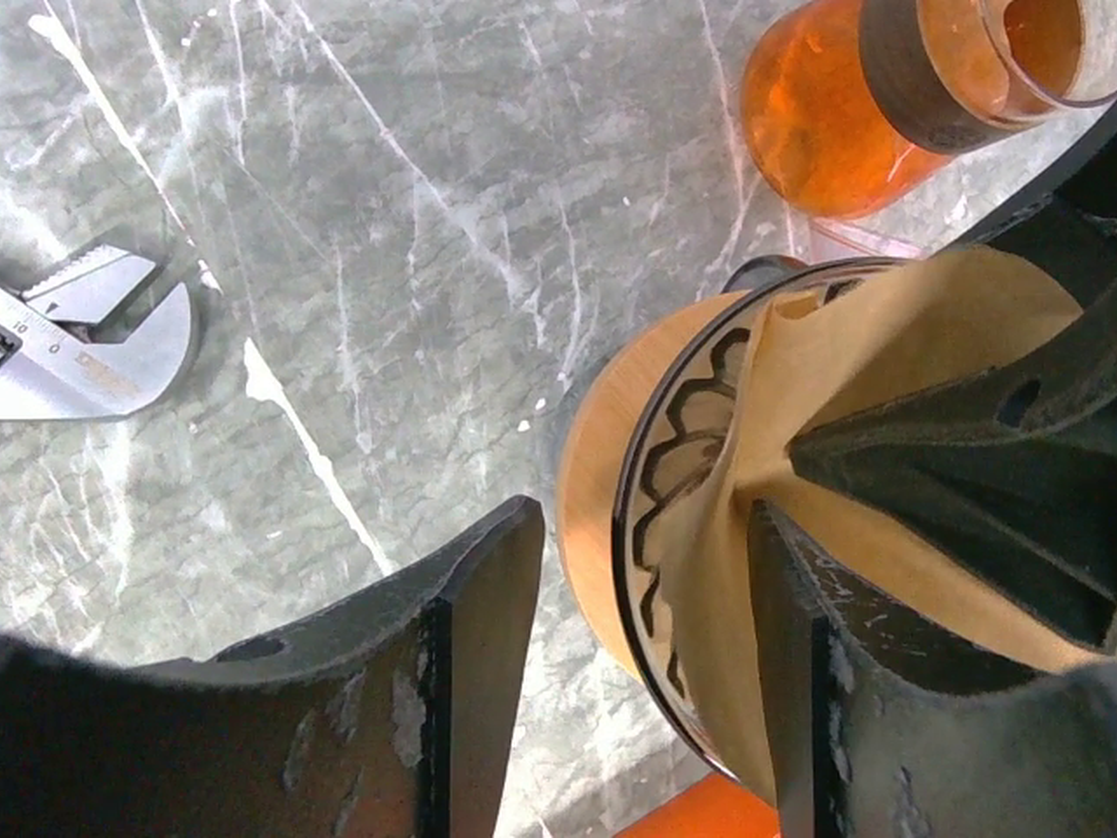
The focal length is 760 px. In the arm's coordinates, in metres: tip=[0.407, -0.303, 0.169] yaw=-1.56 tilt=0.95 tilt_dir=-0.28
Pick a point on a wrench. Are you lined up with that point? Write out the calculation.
Wrench: at (20, 362)
Going straight down, the gripper lands at: (586, 495)
Offset right in the image ~ -0.148 m
Offset up in the image ~ 0.035 m
Image right, in the arm's axes = (cos(yaw), sin(yaw)) = (cos(-1.56), sin(-1.56)) = (0.011, -1.000)
Image up, in the arm's axes = (-sin(yaw), cos(yaw)) = (1.000, 0.011)
Move = offset right * image right + offset up * image up = -0.148 * (0.011, -1.000) + 0.035 * (1.000, 0.011) = (0.033, 0.148) m
Goal = tip + move = (0.407, -0.303) + (0.033, 0.148) = (0.440, -0.155) m
Length of the move = sqrt(0.033**2 + 0.148**2) = 0.152 m
Lined up (within 0.02 m)? 0.152 >= 0.02, so no
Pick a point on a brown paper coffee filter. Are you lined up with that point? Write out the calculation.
Brown paper coffee filter: at (945, 318)
Going straight down, the gripper lands at: (586, 495)
Offset right in the image ~ 0.047 m
Offset up in the image ~ 0.037 m
Image right, in the arm's axes = (cos(yaw), sin(yaw)) = (cos(-1.56), sin(-1.56)) = (0.011, -1.000)
Image up, in the arm's axes = (-sin(yaw), cos(yaw)) = (1.000, 0.011)
Move = offset right * image right + offset up * image up = 0.047 * (0.011, -1.000) + 0.037 * (1.000, 0.011) = (0.038, -0.047) m
Goal = tip + move = (0.407, -0.303) + (0.038, -0.047) = (0.445, -0.350) m
Length of the move = sqrt(0.038**2 + (-0.047)**2) = 0.060 m
Lined up (within 0.02 m)? 0.060 >= 0.02, so no
